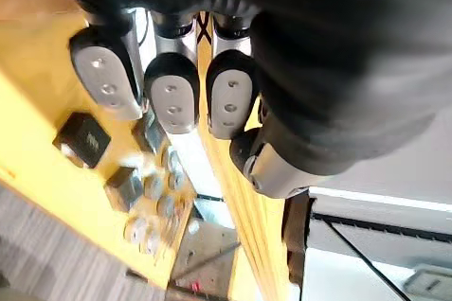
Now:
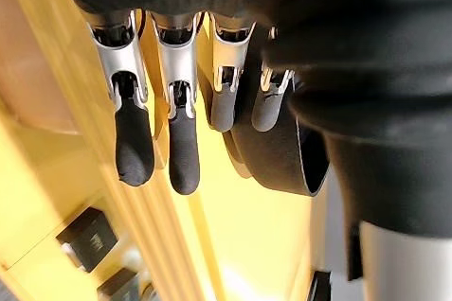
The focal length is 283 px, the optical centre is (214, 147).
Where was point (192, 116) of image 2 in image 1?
moved
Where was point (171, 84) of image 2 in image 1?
moved
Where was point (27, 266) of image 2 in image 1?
[34, 171]
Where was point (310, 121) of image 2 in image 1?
on the gripper
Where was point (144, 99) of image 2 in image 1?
moved
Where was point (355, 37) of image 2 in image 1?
on the gripper
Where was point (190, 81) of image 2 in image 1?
moved
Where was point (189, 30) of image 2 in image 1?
on the gripper
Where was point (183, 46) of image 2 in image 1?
moved
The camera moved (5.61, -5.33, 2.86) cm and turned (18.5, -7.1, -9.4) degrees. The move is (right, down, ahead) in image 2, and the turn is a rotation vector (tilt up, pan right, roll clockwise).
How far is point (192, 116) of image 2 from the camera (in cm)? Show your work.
In image 1: it moved, so can't triangulate
Depth ≈ 12.6 cm
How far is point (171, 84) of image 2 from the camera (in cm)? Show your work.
In image 1: it moved, so can't triangulate
Depth ≈ 11.9 cm
